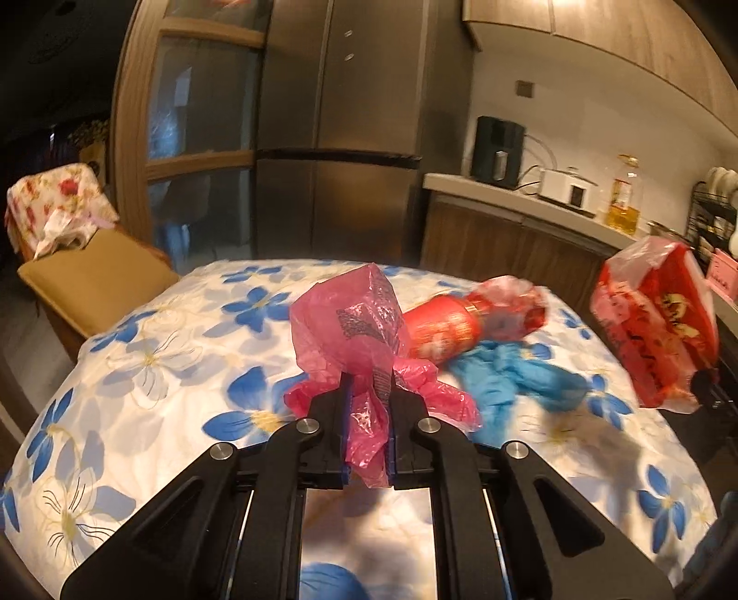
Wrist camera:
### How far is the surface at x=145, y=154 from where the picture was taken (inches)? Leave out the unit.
26.1

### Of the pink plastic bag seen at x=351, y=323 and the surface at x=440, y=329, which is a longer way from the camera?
surface at x=440, y=329

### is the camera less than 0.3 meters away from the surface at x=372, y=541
yep

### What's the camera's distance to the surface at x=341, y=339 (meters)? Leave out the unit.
0.116

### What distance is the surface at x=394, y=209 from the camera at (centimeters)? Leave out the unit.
84.5

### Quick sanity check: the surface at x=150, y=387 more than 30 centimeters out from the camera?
nope

